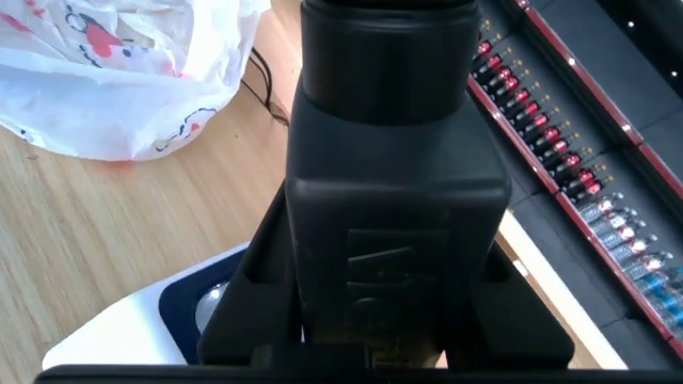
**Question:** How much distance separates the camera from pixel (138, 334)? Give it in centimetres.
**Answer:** 12.8

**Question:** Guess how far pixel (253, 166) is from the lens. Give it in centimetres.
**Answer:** 37.0

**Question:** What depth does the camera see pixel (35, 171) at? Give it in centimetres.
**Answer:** 19.2

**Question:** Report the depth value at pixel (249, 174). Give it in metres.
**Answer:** 0.356

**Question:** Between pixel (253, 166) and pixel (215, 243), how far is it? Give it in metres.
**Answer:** 0.126

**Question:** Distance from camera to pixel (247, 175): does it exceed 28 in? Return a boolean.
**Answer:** false

